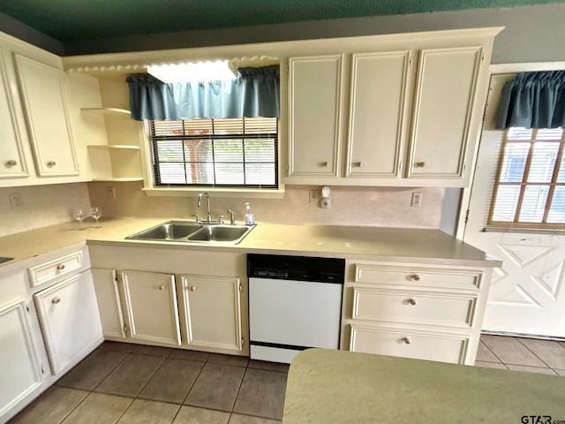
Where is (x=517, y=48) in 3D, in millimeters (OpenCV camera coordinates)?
(1660, -1156, 1748)

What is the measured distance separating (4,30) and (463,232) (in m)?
3.87

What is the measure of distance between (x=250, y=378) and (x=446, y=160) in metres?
2.00

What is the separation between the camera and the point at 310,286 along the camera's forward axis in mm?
1642

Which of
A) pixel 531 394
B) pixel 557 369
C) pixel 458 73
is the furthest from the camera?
pixel 557 369

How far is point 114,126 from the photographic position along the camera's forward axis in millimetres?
2236

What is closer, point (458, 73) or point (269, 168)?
point (458, 73)

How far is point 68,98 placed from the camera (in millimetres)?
1912

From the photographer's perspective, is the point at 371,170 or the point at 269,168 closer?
the point at 371,170

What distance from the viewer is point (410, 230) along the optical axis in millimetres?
2004

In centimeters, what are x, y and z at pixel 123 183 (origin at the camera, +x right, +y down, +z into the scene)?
(-154, -28, 239)

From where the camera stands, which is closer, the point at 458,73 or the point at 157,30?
the point at 458,73

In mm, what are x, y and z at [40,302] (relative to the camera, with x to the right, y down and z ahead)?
(-1485, 555, 1519)

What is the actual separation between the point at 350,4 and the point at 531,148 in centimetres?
170

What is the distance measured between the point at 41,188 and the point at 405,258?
2.85 meters

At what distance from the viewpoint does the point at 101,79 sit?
215 centimetres

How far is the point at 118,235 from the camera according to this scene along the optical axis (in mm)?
1893

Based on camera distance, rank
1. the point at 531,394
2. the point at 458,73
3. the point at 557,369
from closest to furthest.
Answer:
the point at 531,394 < the point at 458,73 < the point at 557,369

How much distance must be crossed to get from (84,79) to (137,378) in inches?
92.5

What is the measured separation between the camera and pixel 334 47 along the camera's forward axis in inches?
63.0

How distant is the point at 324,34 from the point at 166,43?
1308 millimetres

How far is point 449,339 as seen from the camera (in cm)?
158

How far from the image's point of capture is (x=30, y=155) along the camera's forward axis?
1696 mm
